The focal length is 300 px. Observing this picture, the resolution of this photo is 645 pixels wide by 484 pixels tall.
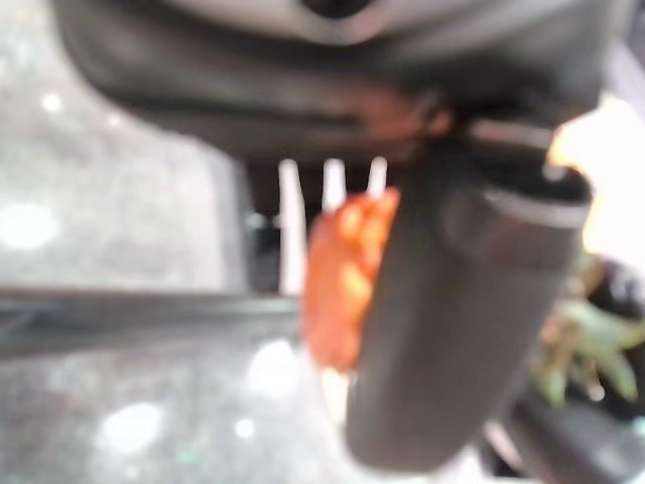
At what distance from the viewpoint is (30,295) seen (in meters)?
0.17

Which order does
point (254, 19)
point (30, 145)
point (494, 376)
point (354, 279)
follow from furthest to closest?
1. point (30, 145)
2. point (354, 279)
3. point (494, 376)
4. point (254, 19)

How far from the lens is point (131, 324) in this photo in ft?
0.69

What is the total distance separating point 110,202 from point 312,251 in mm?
545

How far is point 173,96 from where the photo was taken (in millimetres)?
49

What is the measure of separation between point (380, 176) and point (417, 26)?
8.3 centimetres

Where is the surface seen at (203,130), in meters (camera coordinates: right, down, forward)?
(-0.026, -0.024, 0.059)

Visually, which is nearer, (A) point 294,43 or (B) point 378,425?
(A) point 294,43

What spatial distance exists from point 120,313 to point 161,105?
206 mm

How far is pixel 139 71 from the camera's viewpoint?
44 millimetres

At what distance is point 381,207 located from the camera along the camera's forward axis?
12.0 centimetres

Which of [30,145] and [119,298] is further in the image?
[30,145]

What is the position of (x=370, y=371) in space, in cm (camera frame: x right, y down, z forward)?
(0.8, 2.9, 7.5)

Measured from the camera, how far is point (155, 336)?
0.22 m

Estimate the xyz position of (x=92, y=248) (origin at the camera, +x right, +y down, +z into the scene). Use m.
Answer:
(-0.376, -0.007, 0.468)

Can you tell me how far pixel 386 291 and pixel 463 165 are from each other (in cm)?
2.9

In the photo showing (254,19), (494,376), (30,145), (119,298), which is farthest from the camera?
(30,145)

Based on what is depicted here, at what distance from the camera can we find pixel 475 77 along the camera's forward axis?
0.147ft

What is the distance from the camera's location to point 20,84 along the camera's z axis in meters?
0.46

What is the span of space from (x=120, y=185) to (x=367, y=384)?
0.62m

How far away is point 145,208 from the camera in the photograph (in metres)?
0.55

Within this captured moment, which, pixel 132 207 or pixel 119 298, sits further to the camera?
pixel 132 207

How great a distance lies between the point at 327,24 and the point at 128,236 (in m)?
0.59
